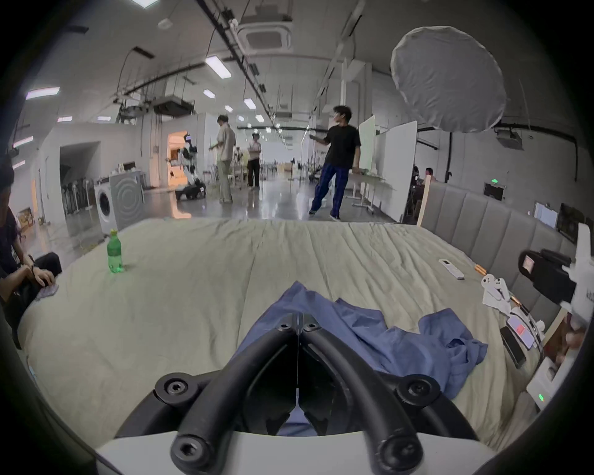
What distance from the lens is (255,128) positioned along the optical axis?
645.9cm

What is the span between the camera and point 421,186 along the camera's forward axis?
3.317 meters

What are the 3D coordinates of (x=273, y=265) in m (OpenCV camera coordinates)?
(-0.077, 0.087, 0.562)

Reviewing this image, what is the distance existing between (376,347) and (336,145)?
2.601 metres

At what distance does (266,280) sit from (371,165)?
3926 mm

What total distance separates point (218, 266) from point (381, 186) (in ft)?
12.145

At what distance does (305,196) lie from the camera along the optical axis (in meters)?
4.480

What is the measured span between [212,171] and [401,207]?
19.943 feet

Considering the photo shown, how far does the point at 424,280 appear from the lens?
0.500 m

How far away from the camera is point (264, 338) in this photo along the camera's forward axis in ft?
0.248

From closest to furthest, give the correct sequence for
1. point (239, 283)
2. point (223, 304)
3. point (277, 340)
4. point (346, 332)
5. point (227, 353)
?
point (277, 340), point (227, 353), point (346, 332), point (223, 304), point (239, 283)

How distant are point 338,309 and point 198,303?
1.085 feet

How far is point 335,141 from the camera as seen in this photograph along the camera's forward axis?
2.294 meters

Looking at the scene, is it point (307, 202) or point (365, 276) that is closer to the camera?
point (365, 276)

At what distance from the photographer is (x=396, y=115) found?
512.6cm

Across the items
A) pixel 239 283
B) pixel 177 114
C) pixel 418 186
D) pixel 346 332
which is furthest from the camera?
pixel 177 114

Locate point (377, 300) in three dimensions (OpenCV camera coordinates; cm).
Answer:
(21.7, 16.8, 42.6)

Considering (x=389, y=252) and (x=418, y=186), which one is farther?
(x=418, y=186)

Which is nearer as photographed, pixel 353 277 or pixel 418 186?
pixel 353 277

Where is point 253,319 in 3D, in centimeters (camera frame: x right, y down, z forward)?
(-9.5, 17.8, 35.1)

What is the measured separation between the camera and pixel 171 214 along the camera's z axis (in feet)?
9.052

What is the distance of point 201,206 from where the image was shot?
3315 millimetres

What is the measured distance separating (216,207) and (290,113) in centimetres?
603.3
